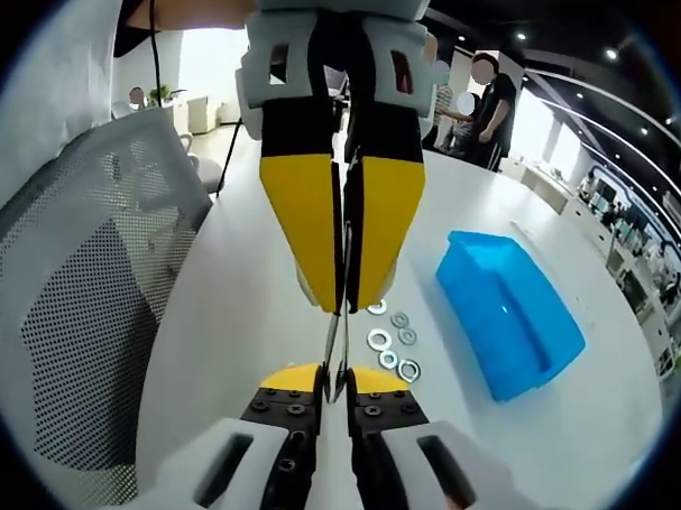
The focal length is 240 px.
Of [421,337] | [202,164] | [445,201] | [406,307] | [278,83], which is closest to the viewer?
[278,83]

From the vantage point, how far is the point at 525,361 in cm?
11.7

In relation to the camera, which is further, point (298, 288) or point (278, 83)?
point (298, 288)

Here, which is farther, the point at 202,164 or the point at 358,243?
the point at 202,164

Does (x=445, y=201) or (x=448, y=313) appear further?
(x=445, y=201)

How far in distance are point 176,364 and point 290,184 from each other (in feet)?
0.498

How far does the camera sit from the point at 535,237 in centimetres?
40.6

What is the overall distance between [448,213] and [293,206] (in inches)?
14.76

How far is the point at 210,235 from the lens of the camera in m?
0.231

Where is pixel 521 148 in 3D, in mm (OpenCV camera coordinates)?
(3639, -2167, 3384)

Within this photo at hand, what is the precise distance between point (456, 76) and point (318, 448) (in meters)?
4.934

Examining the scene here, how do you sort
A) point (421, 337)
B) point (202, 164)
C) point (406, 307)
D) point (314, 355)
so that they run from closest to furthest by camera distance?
1. point (314, 355)
2. point (421, 337)
3. point (406, 307)
4. point (202, 164)

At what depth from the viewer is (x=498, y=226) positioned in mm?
389

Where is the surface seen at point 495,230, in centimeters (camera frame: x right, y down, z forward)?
(28.9, -4.7, 37.4)

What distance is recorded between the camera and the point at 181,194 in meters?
0.236

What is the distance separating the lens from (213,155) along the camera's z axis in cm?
228.6

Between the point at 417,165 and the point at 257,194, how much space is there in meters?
0.289

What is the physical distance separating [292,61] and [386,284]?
0.084 m

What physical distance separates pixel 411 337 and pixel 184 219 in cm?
27.8

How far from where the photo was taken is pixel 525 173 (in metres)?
2.186

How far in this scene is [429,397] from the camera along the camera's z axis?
0.459ft

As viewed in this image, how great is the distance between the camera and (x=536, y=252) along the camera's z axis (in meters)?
0.351

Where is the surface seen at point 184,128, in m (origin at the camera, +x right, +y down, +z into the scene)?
(-2.210, -1.827, 2.486)
